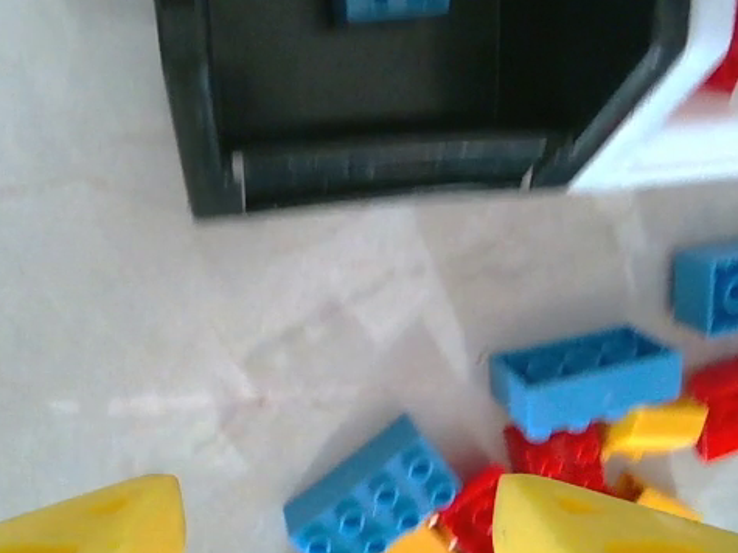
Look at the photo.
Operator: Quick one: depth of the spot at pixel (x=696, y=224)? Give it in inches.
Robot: Looks like 10.1 in.
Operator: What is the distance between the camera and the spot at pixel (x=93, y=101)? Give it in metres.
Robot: Depth: 0.187 m.
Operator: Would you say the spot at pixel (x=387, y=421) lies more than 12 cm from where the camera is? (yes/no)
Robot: yes
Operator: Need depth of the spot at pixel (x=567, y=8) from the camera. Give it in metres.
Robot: Looks like 0.174 m.
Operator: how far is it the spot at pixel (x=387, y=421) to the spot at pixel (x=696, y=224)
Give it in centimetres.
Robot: My estimate is 15.0 cm.
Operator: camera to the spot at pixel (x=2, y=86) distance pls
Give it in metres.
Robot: Close to 0.179 m.
